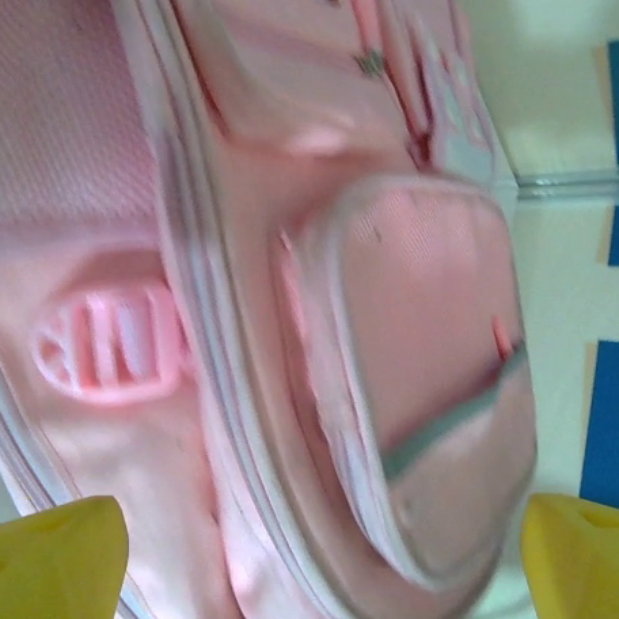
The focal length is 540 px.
Which object has less sideways clearance from the picture's right border, the teal trim strip @ column 399, row 460 or the zip @ column 7, row 447?
(A) the teal trim strip (B) the zip
Answer: A
If the teal trim strip @ column 399, row 460 and the zip @ column 7, row 447 swapped places, which one would move rightward in the picture, the teal trim strip @ column 399, row 460 or the zip @ column 7, row 447?
(A) the teal trim strip (B) the zip
Answer: B
